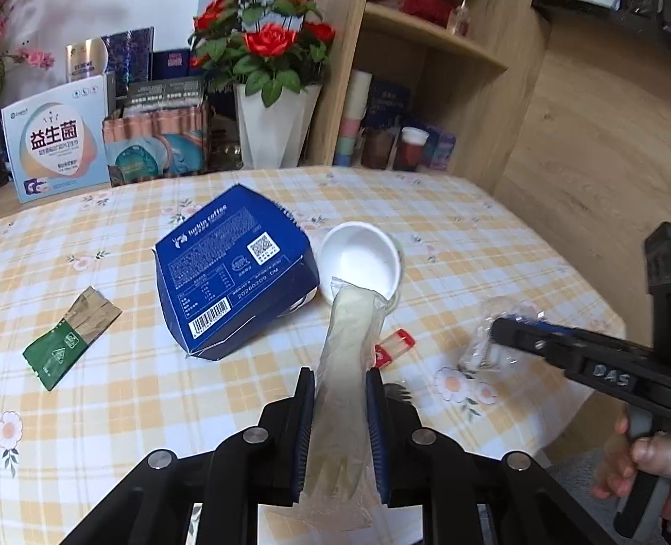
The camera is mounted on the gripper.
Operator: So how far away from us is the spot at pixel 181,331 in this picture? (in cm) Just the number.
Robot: 22.8
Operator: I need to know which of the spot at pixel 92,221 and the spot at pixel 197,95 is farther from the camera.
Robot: spot at pixel 197,95
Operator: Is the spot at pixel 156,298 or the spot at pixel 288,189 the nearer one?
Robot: spot at pixel 156,298
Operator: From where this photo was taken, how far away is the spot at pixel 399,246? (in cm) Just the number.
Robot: 44.7
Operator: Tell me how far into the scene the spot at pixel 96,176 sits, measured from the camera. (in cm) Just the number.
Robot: 50.5
